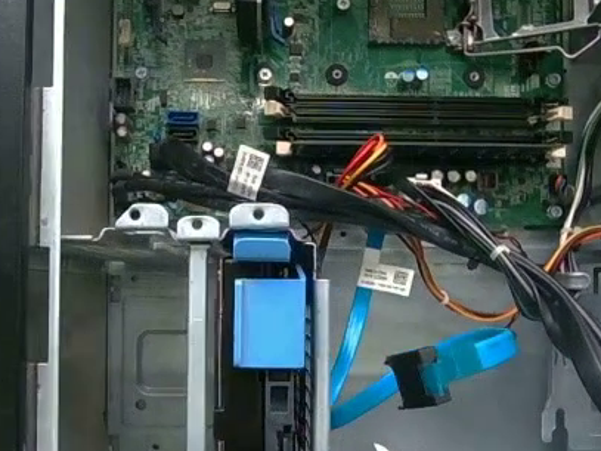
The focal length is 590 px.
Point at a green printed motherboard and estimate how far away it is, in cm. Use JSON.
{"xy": [355, 12], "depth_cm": 31.7}
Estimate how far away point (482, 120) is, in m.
0.309
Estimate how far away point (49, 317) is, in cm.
16.1
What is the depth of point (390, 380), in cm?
22.4
